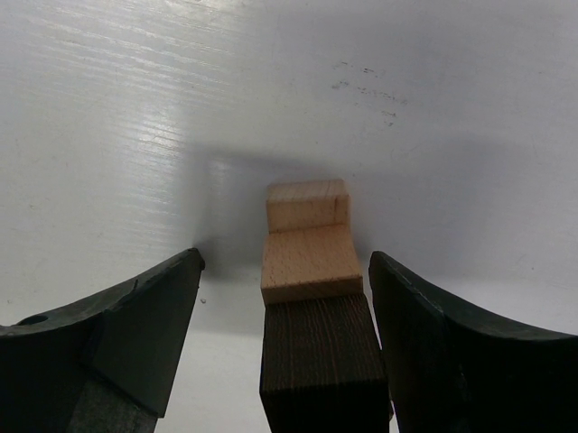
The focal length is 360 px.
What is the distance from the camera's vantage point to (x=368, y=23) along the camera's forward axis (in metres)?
0.111

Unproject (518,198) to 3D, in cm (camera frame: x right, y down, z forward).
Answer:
(9.0, -0.7, 14.2)

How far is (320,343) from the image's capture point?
0.297 ft

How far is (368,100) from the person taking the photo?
122 millimetres

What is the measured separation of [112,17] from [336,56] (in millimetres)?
70

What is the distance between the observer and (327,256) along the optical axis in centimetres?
11.3

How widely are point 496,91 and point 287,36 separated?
74 mm

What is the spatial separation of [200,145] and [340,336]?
0.081 m

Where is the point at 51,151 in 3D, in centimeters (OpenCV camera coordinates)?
(-8.9, -2.3, 12.7)

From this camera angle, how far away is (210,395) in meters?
0.196

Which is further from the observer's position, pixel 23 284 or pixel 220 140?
pixel 23 284

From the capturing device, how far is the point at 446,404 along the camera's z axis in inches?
2.86

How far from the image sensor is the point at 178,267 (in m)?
0.125

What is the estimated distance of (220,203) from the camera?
0.139 metres

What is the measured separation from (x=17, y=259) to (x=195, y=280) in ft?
0.254

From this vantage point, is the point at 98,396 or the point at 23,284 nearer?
the point at 98,396

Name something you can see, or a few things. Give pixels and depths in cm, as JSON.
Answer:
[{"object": "tan blocks", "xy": [309, 265], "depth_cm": 11.0}, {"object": "dark block", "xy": [321, 356], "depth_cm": 8.7}]
